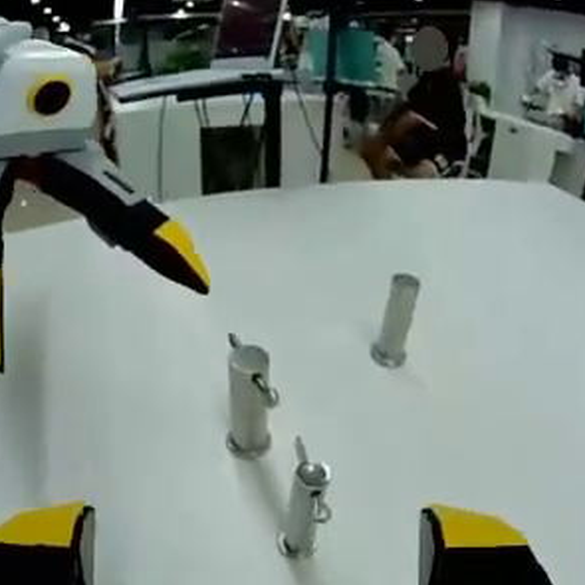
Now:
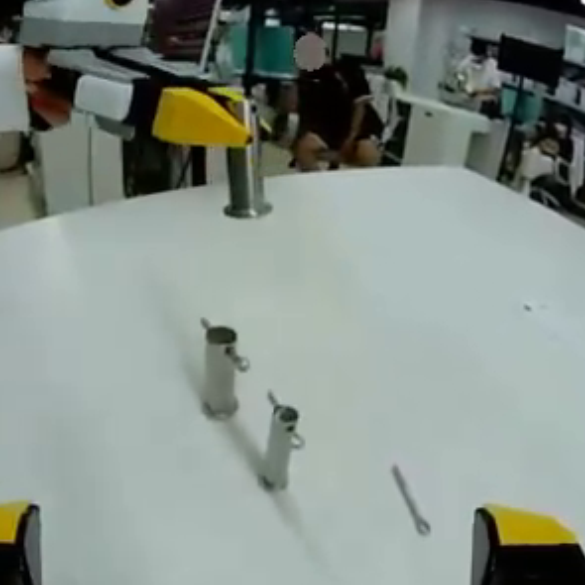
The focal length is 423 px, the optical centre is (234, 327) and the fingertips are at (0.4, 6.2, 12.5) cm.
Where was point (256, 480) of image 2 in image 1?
[277, 542]
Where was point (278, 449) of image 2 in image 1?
[301, 514]
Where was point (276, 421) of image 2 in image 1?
[299, 483]
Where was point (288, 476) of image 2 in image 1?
[312, 547]
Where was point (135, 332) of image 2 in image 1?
[166, 343]
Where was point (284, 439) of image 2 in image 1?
[308, 505]
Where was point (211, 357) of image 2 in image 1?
[236, 385]
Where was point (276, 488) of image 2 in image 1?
[299, 556]
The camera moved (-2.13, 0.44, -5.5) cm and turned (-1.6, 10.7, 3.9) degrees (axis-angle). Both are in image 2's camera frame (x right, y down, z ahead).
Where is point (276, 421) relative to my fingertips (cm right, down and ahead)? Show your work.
Same point in image 1: (299, 483)
Lens distortion: small
Without the rotation = (299, 483) rotated by (1.6, -10.7, -3.9) degrees = (229, 466)
Shift in x = 229 - 276 = -47 px
Pixels from centre = 229 - 234 = -5 px
Depth = (focal length * move right - pixels from centre * move ahead) / shift = (423 * (-2.13) - (-5) * (-5.5)) / (-47) = (-900.99 - 27.5) / (-47) = -928.49 / (-47) = 19.8 cm
Right of the camera = (x - centre x) * depth / focal length = (276 - 234) * 19.8 / 423 = 2.0 cm
Down from the camera = (y - centre y) * depth / focal length = (421 - 327) * 19.8 / 423 = 4.4 cm
From the fingertips = (right, down, depth) - fingertips = (2.0, 4.4, 19.8) - (0.4, 6.2, 12.5) = (1.6, -1.8, 7.3) cm
Between the fingers? no
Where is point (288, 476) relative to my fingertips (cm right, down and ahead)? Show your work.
Same point in image 1: (312, 547)
Lens distortion: too large to triangulate
Depth by eye ~ 23.7 cm
Right of the camera ~ 3.2 cm
Down from the camera ~ 8.8 cm
From the fingertips = (right, down, depth) - fingertips = (3.2, 8.8, 23.7) - (0.4, 6.2, 12.5) = (2.8, 2.6, 11.2) cm
Between the fingers? no
